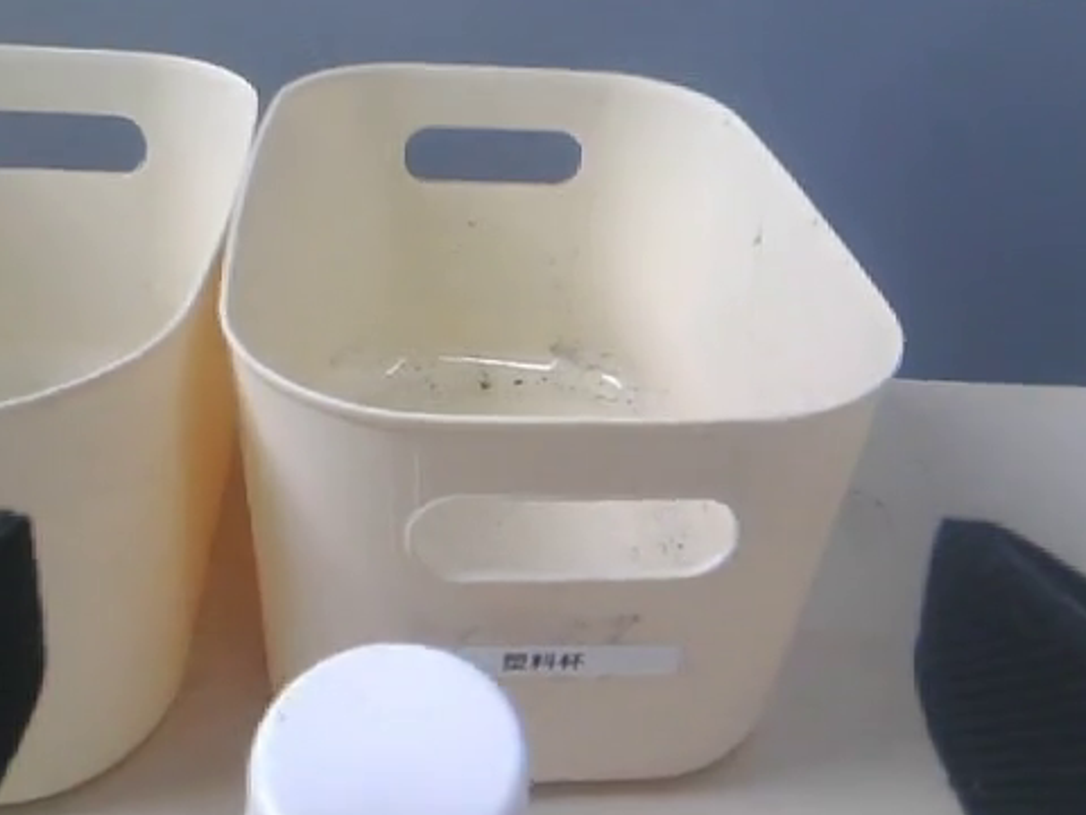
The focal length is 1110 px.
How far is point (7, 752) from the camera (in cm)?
11.2
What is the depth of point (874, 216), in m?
0.81
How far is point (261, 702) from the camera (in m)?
0.34
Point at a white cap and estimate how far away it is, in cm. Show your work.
Position in the image: (388, 761)
Endpoints: (250, 765), (526, 765)
Apparent span = 526 − 250 = 276 px
Actual span ≈ 3.8 cm
Distance = focal length × actual span ÷ apparent span = 1110 × 3.8 ÷ 276 = 15.3 cm
